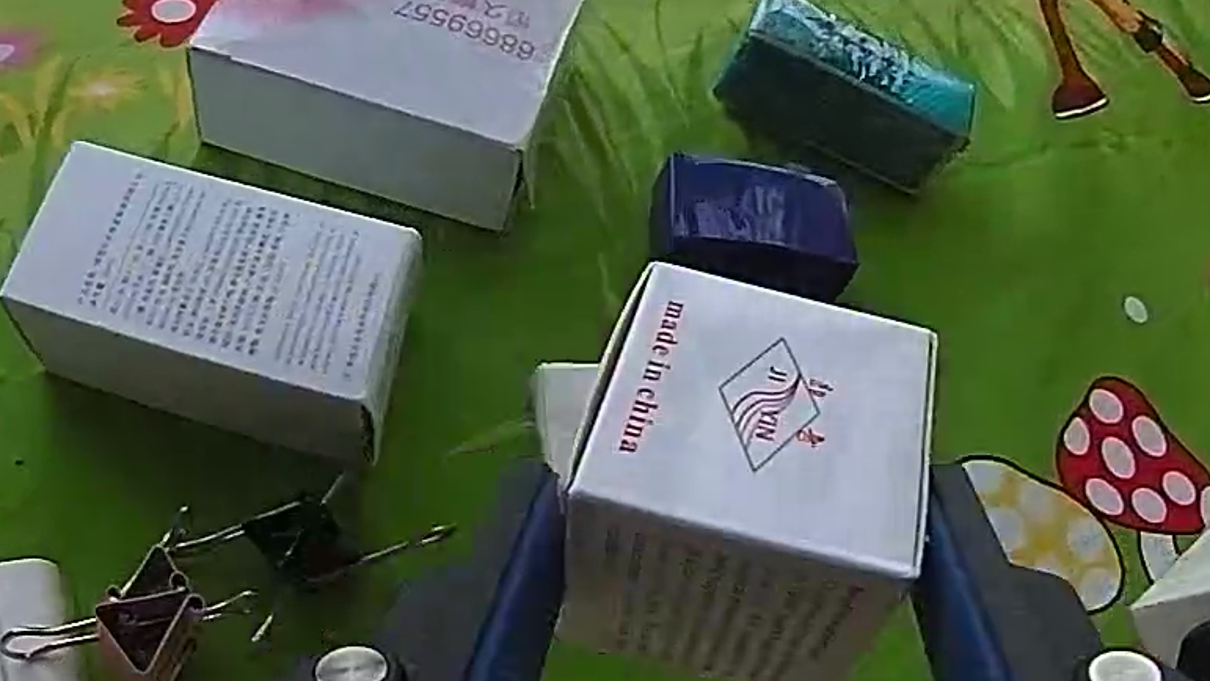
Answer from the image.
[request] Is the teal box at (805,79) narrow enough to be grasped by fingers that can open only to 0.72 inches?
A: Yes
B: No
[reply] B
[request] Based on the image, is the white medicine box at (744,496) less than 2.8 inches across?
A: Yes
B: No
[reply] A
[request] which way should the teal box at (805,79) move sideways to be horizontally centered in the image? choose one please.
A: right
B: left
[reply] B
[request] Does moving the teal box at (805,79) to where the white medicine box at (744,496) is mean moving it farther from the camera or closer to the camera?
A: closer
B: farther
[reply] A
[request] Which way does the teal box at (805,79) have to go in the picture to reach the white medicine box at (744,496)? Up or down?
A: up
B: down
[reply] B
